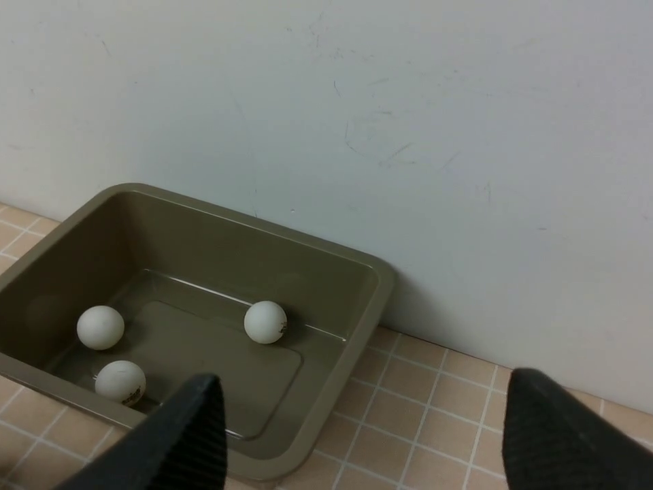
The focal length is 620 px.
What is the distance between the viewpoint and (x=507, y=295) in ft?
1.73

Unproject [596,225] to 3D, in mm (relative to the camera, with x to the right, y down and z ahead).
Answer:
(199, -14, 450)

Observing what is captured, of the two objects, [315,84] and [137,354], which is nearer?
[315,84]

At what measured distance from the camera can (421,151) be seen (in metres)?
0.47

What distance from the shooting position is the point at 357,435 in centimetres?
52.1

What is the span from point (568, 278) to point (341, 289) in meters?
0.20

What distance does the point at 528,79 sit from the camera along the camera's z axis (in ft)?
1.32

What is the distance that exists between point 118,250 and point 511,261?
38.1 centimetres

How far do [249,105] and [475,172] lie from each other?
19.1cm

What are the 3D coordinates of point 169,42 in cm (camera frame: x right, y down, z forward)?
(-12.4, -16.1, 50.0)

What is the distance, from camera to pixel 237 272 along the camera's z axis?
0.61 meters

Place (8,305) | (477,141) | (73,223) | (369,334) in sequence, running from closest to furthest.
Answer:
1. (477,141)
2. (369,334)
3. (8,305)
4. (73,223)

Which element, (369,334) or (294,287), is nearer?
(369,334)

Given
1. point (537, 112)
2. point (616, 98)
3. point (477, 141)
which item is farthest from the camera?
point (477, 141)

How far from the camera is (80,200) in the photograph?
68.1 cm

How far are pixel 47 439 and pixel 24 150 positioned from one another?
0.31 m

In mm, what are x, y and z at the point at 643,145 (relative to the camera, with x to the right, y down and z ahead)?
(208, -65, 401)

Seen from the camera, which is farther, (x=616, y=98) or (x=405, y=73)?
(x=405, y=73)

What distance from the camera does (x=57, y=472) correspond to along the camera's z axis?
49.5 centimetres

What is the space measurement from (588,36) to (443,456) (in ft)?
1.11

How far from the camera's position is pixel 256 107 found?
506 mm

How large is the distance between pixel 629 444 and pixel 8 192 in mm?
763

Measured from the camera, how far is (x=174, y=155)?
0.58 meters
